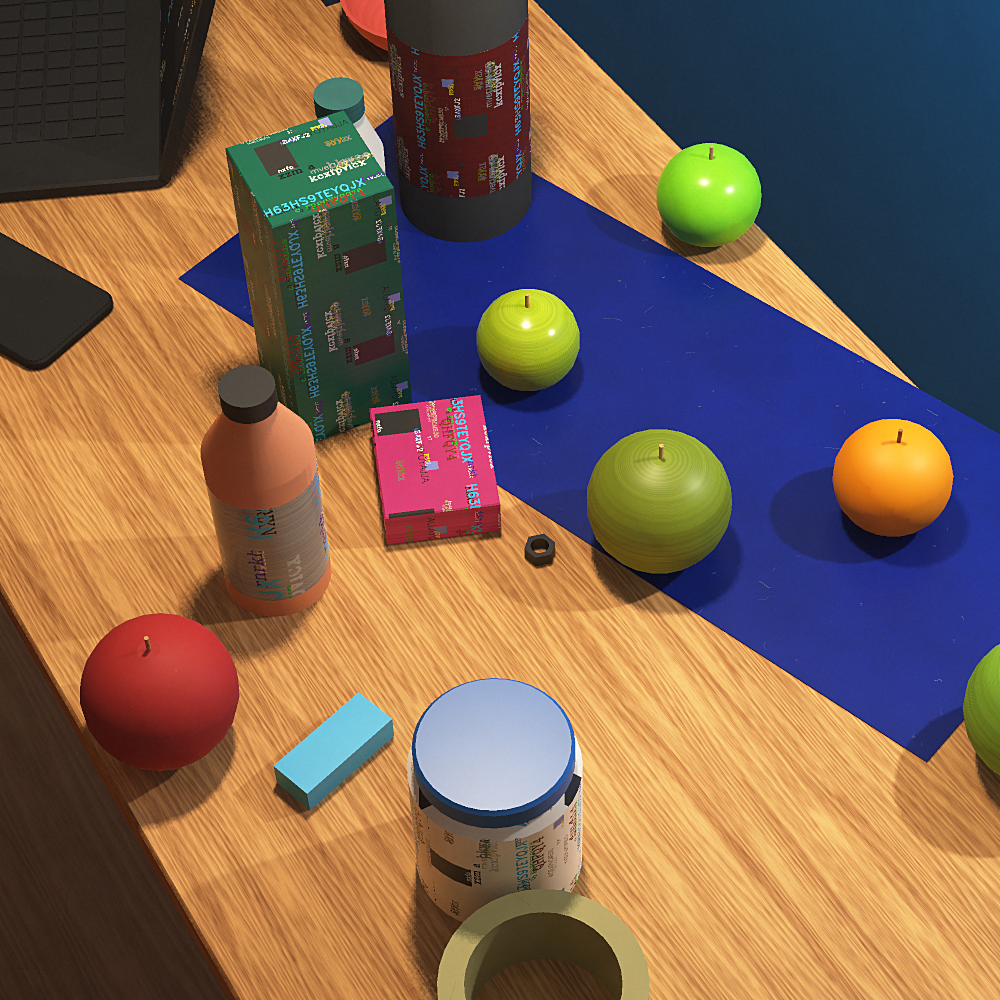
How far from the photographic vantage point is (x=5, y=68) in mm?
1556

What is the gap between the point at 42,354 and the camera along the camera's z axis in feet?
4.542

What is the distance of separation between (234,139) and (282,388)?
264mm

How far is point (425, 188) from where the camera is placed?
4.665 feet

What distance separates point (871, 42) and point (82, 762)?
1.016m

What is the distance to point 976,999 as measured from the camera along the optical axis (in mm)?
1098

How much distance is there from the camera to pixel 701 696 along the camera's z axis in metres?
1.217

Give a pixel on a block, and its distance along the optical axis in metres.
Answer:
[334,751], 1.181 metres

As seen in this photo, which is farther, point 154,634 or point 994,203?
point 994,203

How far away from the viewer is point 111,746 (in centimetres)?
115.7

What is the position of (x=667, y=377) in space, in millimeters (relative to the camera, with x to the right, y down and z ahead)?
(104, -76, 1368)

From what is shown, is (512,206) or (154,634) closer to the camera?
(154,634)

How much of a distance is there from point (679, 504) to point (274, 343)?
0.268 metres

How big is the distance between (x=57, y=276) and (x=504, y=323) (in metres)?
0.309

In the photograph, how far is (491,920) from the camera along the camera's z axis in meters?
1.079

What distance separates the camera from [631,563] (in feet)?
4.075

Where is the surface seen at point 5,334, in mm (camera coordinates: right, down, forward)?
(-313, -105, 1396)

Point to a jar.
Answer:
(494, 795)

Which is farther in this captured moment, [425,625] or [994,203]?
[994,203]
